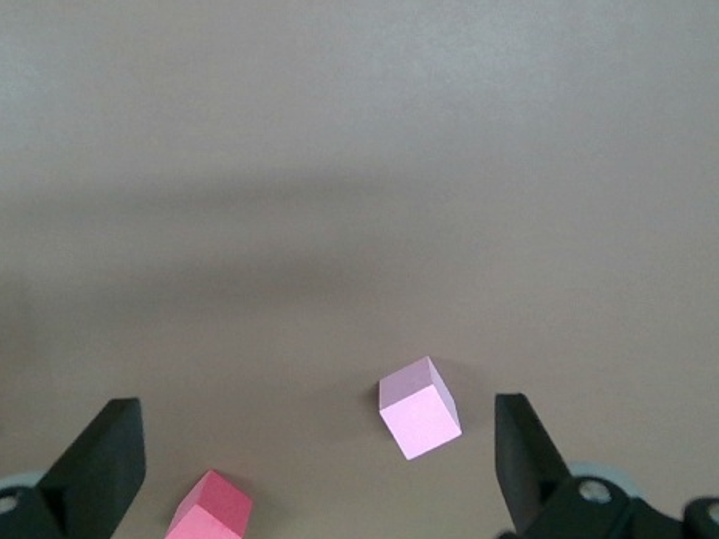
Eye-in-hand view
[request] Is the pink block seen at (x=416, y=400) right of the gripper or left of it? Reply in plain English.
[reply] Easy: right.
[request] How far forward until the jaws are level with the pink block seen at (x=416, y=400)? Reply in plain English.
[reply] 38.9 cm or so.
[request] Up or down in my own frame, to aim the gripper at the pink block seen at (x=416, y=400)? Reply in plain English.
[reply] You'd move down.
